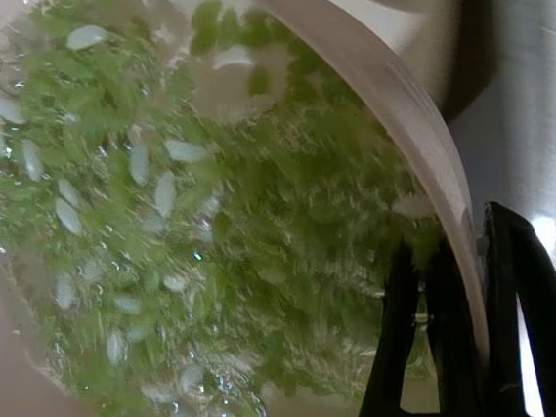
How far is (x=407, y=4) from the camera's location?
14.61 inches

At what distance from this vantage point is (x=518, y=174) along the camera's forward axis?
37.6 cm

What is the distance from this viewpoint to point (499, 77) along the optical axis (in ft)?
1.20

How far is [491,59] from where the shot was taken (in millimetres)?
366

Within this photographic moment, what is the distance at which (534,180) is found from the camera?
37.2 centimetres

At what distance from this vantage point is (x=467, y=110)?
379 mm

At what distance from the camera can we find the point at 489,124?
376 mm

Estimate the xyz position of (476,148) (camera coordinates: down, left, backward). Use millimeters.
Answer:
(-38, -123, -383)

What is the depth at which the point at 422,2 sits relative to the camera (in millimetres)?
369

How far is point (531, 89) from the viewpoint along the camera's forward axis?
1.180 ft

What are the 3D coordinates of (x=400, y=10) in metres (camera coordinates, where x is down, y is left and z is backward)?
(-0.116, -0.072, -0.373)

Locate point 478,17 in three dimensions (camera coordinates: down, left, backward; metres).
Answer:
(-0.112, -0.117, -0.363)
